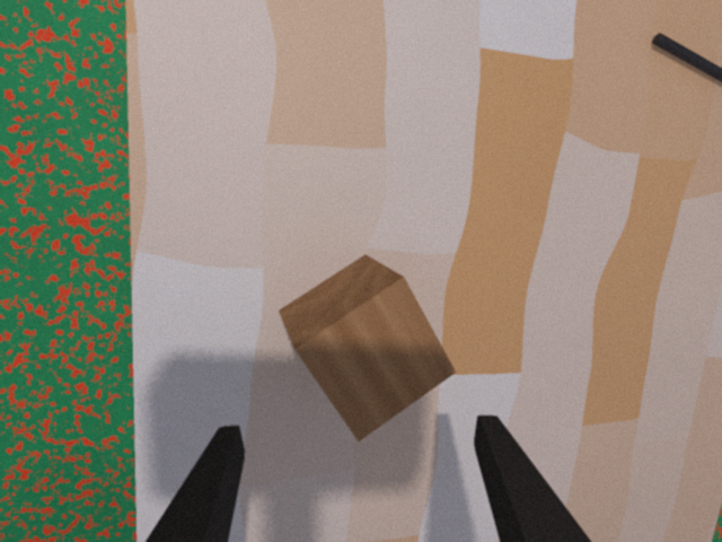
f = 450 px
Guess how far the block located at (x=367, y=343) is from the lens. (in millimetres) A rough figure will do. -> 115 mm.
Which is at less depth: the hex key located at (x=687, y=55) or the spot at pixel (x=390, y=77)? -> The spot at pixel (x=390, y=77).
How far does the spot at pixel (x=33, y=80) lie from the point of view of this shot? (in millimetres) A rough figure will do. -> 111 mm.
What's the distance to the spot at pixel (x=125, y=103) from the camera position? (in millimetres) A rough figure will do. -> 118 mm.
What's the depth to the spot at pixel (x=150, y=303)? (in millimetres) A rough figure will do. -> 129 mm.
distance camera the spot at pixel (x=225, y=22)
(in millimetres) A rough figure will do. -> 120 mm.
Is the spot at pixel (x=388, y=73) less than 100 mm away from where the picture was taken? Write 1 for yes and 0 for no. -> 0
